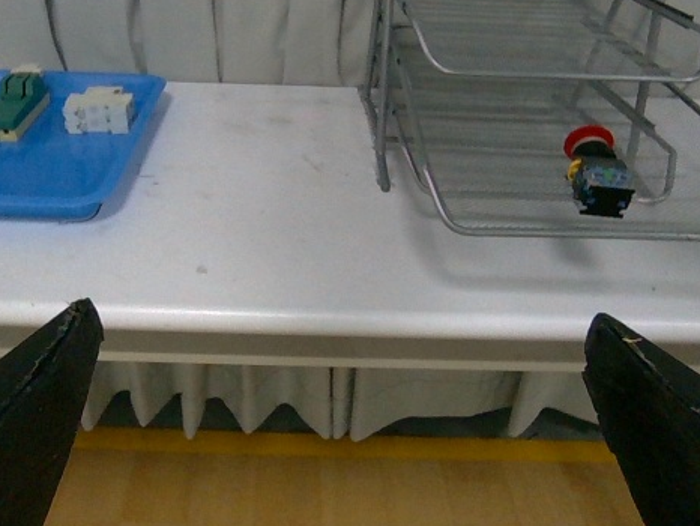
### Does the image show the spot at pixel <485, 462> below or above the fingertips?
In the image, the spot at pixel <485, 462> is below the fingertips.

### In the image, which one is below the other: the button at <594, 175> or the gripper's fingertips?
The gripper's fingertips appear below the button at <594, 175> in the image.

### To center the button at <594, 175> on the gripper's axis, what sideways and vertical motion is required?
It's 0.223 m right and 0.146 m down in the gripper's frame.

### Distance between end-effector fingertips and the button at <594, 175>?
The gap is 0.405 m.

